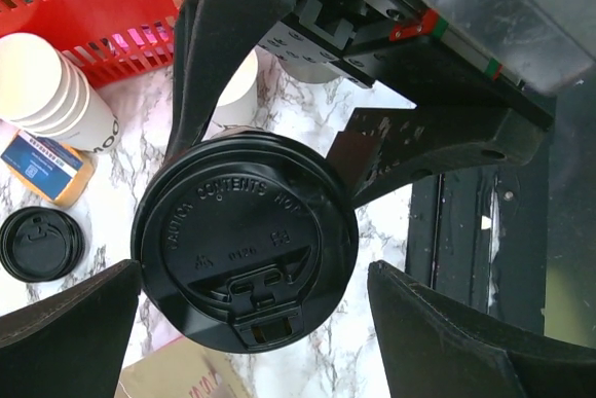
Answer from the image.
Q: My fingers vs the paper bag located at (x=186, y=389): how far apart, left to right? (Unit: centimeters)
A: left: 5.9
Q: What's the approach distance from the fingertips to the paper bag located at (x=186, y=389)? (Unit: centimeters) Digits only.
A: 1.7
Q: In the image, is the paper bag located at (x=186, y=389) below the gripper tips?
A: yes
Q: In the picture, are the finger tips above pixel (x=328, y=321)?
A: yes
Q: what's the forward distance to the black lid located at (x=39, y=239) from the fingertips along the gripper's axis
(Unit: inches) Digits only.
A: 8.5
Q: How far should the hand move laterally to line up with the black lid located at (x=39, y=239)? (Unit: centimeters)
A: left: 27.8
